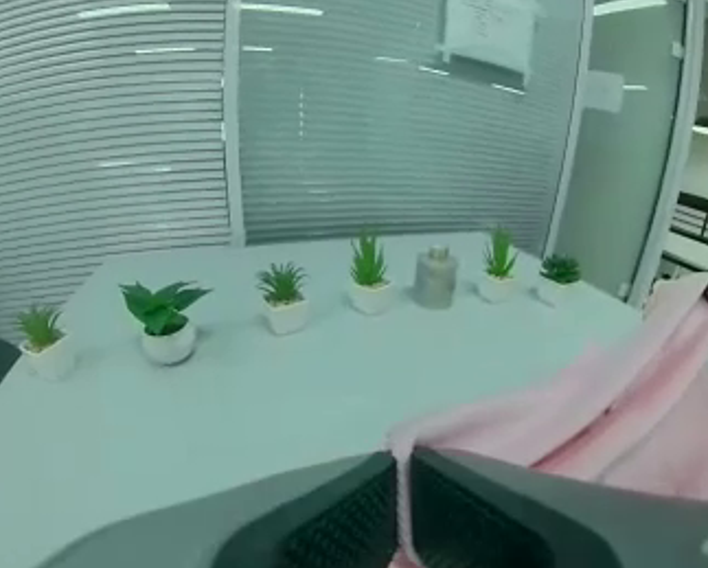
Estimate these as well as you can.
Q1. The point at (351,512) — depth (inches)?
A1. It's about 3 in away.

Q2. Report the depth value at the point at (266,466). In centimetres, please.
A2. It's roughly 26 cm from the lens.

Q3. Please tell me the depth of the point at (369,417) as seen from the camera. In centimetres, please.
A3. I'd estimate 31 cm.

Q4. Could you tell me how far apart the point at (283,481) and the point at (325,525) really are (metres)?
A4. Roughly 0.02 m in a straight line.

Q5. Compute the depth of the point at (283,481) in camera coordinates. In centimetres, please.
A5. It's about 8 cm away.

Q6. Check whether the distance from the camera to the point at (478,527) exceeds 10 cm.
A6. no

